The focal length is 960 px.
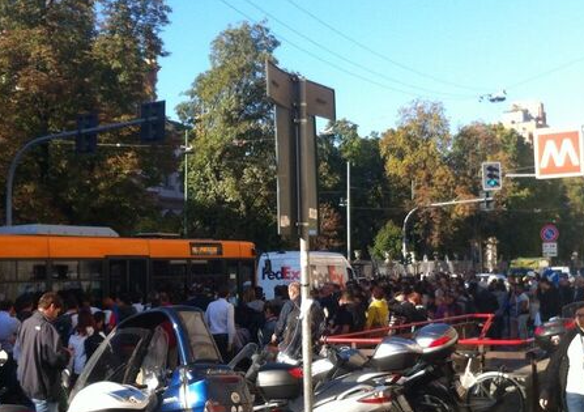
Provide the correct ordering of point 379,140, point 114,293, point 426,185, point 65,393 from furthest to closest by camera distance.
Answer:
point 379,140
point 426,185
point 114,293
point 65,393

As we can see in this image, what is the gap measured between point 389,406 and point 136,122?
13779 millimetres

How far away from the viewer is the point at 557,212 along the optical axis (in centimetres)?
7329

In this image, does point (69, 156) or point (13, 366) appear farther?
point (69, 156)

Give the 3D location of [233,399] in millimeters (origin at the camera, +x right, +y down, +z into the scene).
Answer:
(-428, 1407, 6964)

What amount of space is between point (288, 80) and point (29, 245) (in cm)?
1348

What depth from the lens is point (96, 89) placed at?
1285 inches

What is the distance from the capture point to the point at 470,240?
61112 millimetres

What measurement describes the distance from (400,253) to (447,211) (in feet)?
12.1

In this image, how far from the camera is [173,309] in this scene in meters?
7.58

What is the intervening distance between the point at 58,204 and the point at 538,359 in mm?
21875

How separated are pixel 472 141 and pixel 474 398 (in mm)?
45420

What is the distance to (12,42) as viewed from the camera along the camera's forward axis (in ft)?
99.3

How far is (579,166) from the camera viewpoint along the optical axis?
13270 mm

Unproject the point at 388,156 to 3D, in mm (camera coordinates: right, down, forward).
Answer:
(5738, -2966, 58131)

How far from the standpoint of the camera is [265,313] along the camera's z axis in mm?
16692

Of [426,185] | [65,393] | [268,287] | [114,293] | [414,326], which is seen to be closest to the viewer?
[65,393]

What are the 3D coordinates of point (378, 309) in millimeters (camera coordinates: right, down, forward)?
(1388, 1673, 15733)

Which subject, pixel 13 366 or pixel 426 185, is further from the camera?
pixel 426 185

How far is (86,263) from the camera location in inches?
817

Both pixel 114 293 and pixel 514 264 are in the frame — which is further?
pixel 514 264

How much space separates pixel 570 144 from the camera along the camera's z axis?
1350 centimetres

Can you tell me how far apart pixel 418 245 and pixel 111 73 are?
99.1 feet
